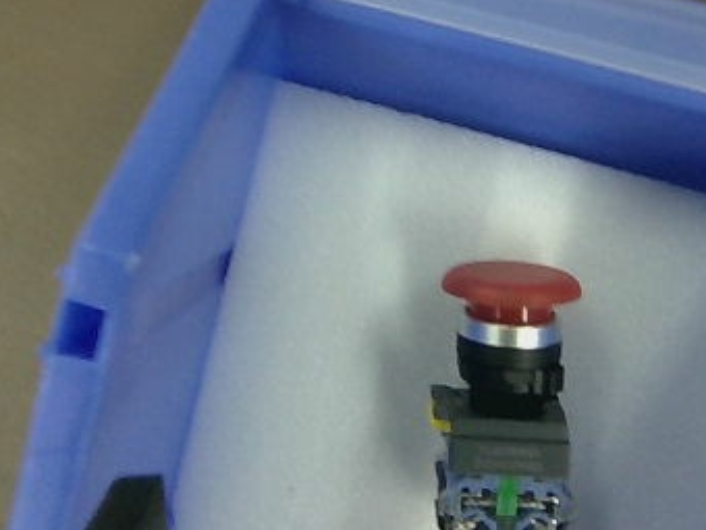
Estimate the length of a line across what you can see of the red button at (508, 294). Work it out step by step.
Real size: about 3.7 cm
Opposite edges: (451, 294), (580, 294)
Size in pixels = 580 - 451 = 129 px
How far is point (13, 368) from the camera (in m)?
0.328
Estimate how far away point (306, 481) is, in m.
0.290
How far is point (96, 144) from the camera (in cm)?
32.6
